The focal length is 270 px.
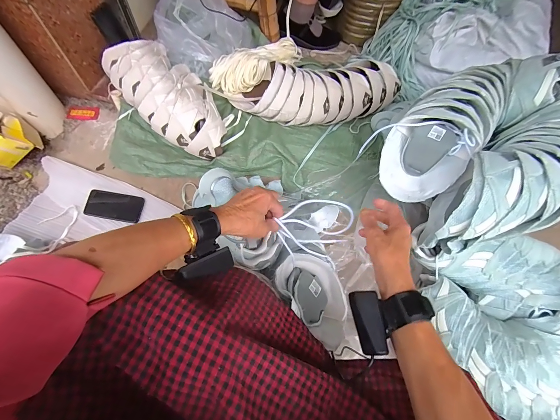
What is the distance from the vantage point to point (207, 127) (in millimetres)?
690

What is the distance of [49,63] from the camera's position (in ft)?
2.47

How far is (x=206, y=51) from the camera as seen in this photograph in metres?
0.83

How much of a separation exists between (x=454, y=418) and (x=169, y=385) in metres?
0.26

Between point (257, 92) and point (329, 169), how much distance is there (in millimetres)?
316

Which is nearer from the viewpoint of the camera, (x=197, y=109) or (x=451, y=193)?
(x=451, y=193)

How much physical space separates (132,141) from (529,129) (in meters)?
0.93

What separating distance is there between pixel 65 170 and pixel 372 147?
87.4cm

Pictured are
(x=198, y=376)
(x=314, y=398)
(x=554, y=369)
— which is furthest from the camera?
(x=554, y=369)

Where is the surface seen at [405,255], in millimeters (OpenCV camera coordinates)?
(169, 61, 360)

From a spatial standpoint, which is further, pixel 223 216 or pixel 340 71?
pixel 340 71

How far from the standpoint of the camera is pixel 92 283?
0.22 metres

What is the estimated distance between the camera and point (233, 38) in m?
0.81

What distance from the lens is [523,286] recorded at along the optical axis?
54.9cm

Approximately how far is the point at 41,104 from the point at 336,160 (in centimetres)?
91.7

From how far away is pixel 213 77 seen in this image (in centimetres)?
81.7

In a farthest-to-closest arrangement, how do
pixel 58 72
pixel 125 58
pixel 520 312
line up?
pixel 58 72 → pixel 125 58 → pixel 520 312

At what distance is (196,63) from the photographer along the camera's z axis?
844 millimetres

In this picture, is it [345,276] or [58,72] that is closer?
[345,276]

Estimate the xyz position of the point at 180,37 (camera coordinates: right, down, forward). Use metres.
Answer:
(-0.324, -0.562, 0.876)

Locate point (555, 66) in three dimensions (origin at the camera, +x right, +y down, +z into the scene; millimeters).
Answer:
(509, -265, 494)

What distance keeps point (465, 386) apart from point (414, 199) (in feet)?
1.24

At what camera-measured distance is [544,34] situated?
787mm
